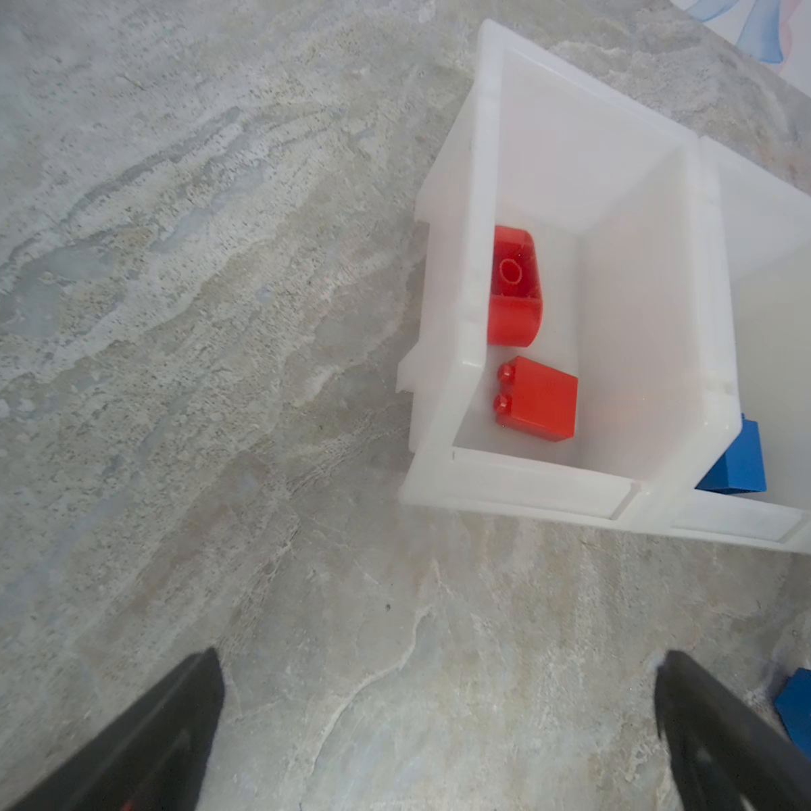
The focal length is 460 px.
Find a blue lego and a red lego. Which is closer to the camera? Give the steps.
Blue lego: pixel (810, 705), depth ≈ 25.9 cm
Red lego: pixel (536, 401), depth ≈ 23.2 cm
Depths: 23.2 < 25.9
Answer: red lego
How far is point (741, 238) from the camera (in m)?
0.275
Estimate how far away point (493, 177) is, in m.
0.172
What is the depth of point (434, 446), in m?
0.170
